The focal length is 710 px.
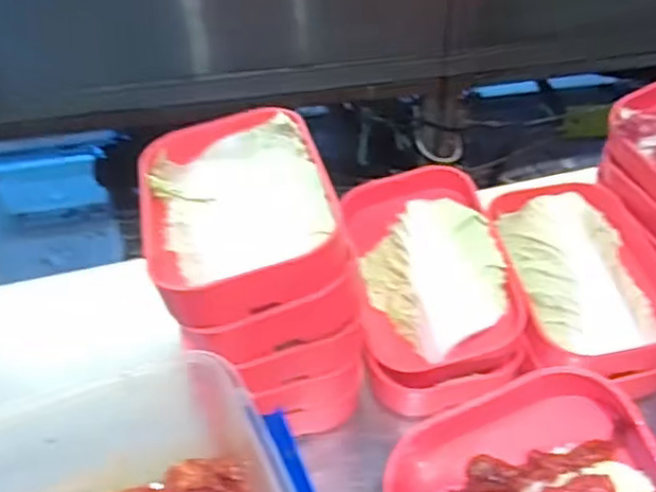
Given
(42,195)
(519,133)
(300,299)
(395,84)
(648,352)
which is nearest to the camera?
(300,299)

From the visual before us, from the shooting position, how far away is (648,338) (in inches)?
20.80

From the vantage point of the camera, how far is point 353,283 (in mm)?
459

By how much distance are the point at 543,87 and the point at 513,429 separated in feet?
4.845

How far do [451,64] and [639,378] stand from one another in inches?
34.02

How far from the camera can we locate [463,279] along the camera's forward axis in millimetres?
549

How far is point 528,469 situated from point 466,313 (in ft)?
0.694

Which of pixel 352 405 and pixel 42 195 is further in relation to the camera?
pixel 42 195

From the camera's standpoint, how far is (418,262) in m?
0.570

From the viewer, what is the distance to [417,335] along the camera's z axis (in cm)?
55.0

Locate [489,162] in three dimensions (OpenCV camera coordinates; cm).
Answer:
(39.7, -20.5, 172.0)

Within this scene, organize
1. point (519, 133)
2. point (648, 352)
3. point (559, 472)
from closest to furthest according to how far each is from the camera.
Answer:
point (559, 472), point (648, 352), point (519, 133)

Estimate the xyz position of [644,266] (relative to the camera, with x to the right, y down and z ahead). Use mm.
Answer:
(266, 17, 580)

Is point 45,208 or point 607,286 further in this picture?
point 45,208

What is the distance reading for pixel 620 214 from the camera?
0.611 m

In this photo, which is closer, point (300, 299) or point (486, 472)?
point (486, 472)

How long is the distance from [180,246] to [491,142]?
1.344m

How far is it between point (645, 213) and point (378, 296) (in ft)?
0.783

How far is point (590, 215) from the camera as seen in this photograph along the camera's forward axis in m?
0.607

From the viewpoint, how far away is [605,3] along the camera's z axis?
1863 millimetres

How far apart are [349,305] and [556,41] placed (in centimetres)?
171.6

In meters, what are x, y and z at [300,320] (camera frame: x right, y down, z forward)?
(-0.017, 0.047, 0.448)

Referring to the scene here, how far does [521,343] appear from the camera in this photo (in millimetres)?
544
